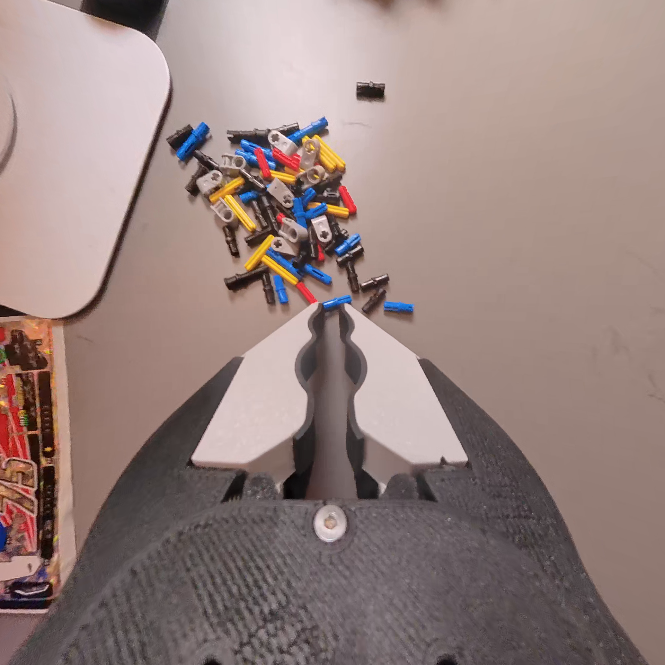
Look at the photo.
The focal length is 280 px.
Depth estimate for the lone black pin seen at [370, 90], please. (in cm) 15.3
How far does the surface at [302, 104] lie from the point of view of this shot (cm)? 15.8
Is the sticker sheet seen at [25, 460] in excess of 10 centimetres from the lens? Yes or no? Yes
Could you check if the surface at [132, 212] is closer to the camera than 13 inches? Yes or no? Yes
